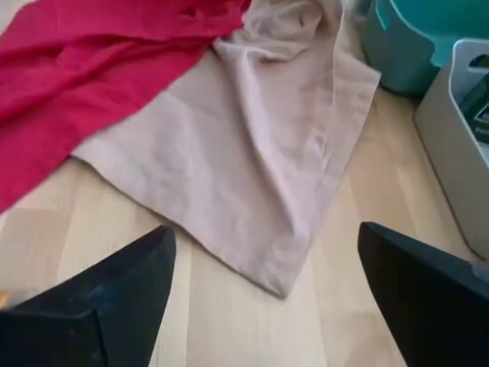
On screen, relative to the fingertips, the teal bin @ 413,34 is higher.
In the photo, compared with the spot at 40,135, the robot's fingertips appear lower.
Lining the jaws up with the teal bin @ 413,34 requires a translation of 15.3 centimeters to the right and 7.8 centimeters up.
